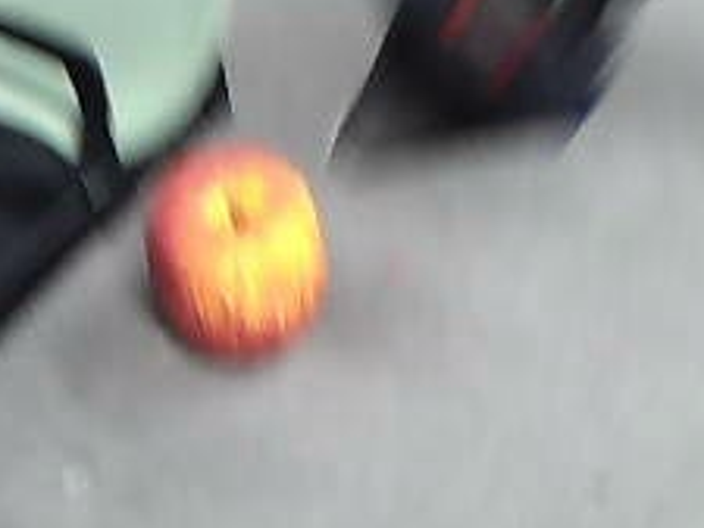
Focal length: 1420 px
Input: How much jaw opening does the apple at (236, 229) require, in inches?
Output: 2.6in
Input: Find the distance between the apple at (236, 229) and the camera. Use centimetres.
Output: 53.5cm
